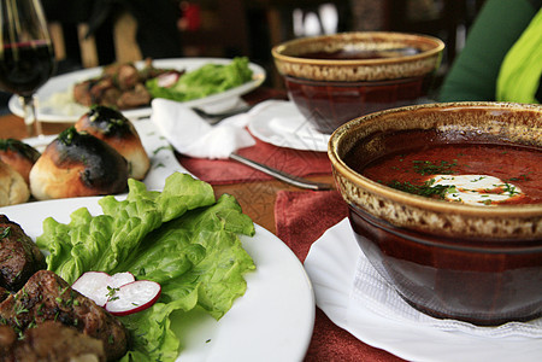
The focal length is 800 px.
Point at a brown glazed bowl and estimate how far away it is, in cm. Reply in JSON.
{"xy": [355, 74], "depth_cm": 64.2}
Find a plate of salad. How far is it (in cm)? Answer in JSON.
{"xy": [184, 88], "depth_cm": 89.4}
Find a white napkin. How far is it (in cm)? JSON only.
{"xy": [200, 130], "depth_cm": 70.1}
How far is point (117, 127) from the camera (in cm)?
64.7
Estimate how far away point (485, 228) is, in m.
0.438
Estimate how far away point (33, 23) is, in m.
0.739
